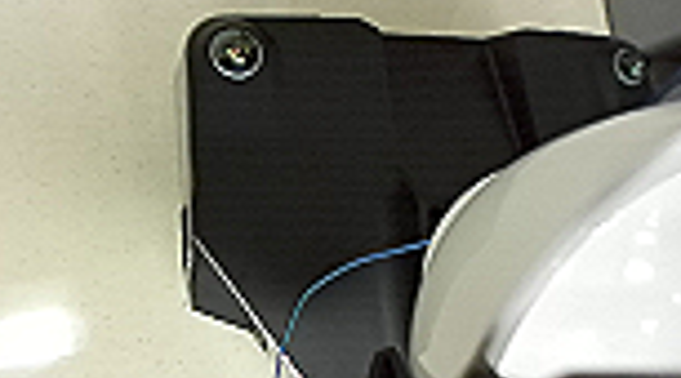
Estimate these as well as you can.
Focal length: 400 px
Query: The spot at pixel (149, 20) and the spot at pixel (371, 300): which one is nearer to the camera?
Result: The spot at pixel (371, 300)
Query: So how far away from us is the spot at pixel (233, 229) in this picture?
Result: 39.5 cm
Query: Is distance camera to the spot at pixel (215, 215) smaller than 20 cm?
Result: No
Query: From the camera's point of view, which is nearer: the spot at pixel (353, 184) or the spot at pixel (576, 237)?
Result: The spot at pixel (576, 237)
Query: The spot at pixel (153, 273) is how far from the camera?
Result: 67.1 cm
